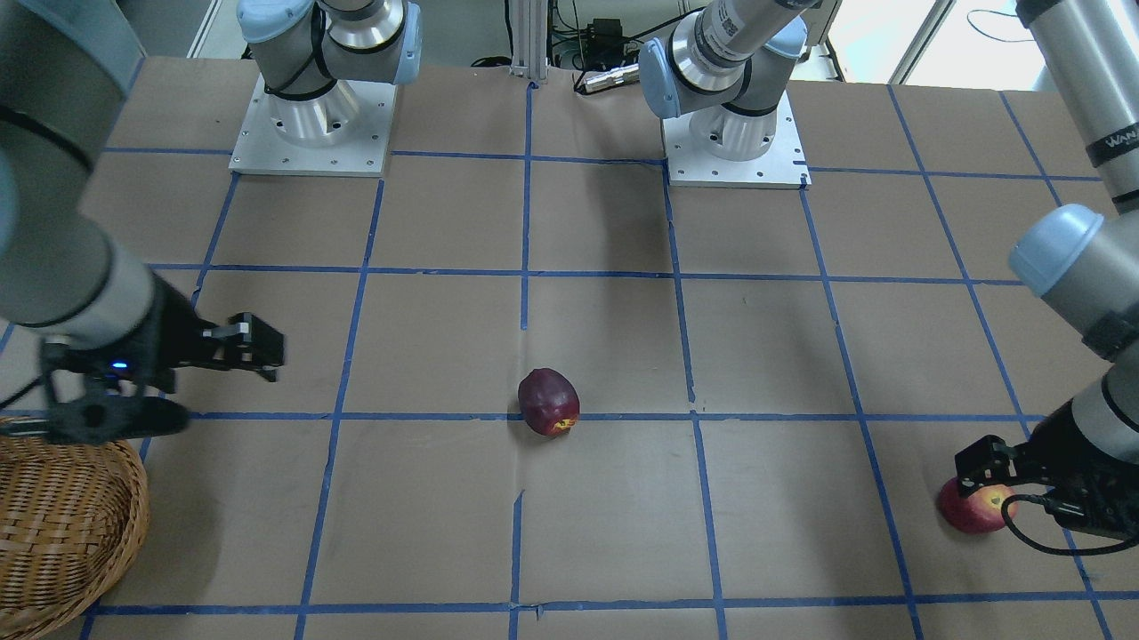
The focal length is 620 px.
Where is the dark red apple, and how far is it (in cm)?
(549, 403), 79.3 cm
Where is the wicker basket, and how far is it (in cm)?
(74, 518), 74.0 cm
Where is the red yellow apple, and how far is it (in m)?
(979, 513), 0.758 m
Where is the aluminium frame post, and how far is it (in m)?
(529, 17), 1.088 m
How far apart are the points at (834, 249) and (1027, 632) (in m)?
0.58
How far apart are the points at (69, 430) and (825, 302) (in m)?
0.93
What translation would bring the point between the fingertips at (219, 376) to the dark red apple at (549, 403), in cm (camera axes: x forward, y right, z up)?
21.3, 30.1, -5.2
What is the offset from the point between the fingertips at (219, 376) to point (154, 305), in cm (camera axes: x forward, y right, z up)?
-15.8, 4.6, 6.2
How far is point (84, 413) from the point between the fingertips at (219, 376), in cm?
18.0
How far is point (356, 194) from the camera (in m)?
1.04
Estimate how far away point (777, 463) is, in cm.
83.6
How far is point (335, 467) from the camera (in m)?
0.81
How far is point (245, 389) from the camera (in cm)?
85.7
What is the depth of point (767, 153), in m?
1.10
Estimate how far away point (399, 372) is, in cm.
87.7
